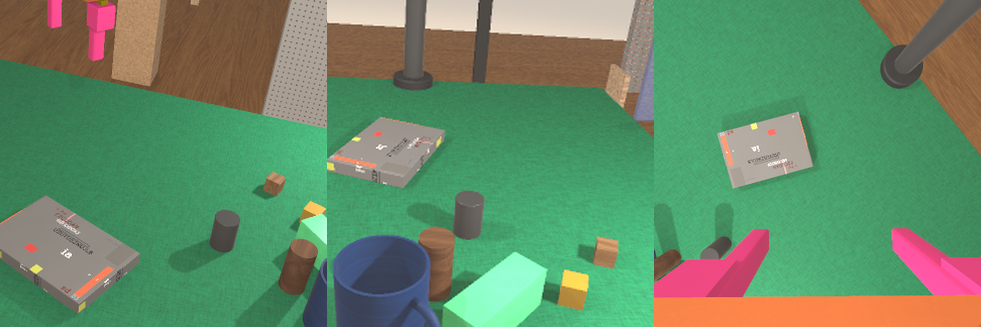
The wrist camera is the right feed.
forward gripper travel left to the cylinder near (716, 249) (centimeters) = 21
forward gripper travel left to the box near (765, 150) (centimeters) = 23
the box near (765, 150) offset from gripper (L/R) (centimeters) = left by 12
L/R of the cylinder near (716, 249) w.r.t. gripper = left
